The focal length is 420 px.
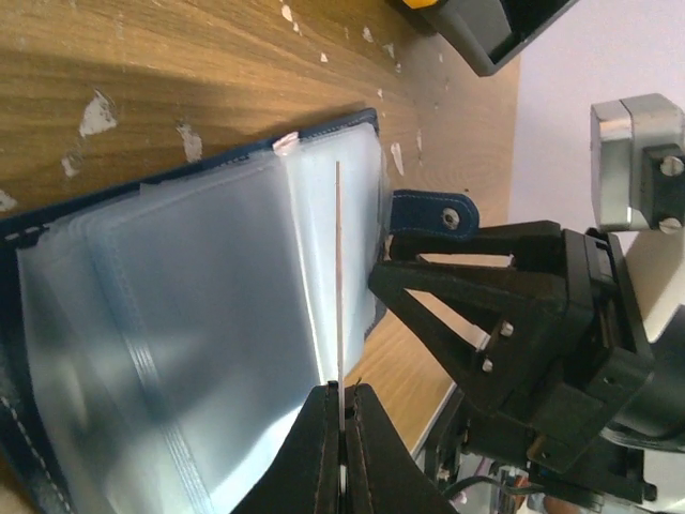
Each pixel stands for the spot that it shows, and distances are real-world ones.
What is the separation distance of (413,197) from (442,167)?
11.1 centimetres

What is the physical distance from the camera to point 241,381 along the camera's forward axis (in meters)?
0.116

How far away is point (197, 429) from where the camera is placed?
0.102 m

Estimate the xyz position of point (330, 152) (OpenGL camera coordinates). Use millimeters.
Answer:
(-4, 37, -143)

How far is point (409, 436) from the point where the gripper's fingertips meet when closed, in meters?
0.227

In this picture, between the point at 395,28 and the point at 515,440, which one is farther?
the point at 515,440

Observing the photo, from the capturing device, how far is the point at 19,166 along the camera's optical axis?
0.073 meters

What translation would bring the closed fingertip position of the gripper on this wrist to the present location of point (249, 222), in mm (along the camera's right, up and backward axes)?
(-25, 45, -18)

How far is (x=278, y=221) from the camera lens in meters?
0.125

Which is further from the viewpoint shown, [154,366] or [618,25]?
[618,25]

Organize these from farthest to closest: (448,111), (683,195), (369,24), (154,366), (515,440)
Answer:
(515,440) > (448,111) > (369,24) > (683,195) > (154,366)

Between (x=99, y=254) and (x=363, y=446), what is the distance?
0.058 m

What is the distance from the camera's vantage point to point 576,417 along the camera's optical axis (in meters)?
0.145

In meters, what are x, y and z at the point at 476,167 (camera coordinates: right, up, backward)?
(0.124, 0.086, -0.384)

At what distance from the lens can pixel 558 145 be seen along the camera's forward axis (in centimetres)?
57.7

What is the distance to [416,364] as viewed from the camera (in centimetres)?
29.3

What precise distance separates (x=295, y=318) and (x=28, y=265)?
81 mm

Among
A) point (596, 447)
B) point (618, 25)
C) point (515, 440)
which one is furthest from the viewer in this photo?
point (618, 25)

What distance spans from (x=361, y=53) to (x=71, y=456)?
0.550ft

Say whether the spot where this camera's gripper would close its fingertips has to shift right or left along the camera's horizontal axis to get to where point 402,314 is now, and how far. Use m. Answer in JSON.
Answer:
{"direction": "right", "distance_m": 0.027}

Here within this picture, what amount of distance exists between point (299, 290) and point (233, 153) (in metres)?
0.049

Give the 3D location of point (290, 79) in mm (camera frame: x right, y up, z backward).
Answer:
(-16, 59, -136)

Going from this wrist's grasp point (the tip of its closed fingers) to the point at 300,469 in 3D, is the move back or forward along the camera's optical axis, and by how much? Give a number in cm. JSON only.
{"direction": "back", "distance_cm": 3.6}

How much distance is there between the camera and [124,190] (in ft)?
0.296

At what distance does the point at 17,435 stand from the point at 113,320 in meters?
0.025

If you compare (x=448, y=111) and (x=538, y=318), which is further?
(x=448, y=111)

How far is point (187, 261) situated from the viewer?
9.4 centimetres
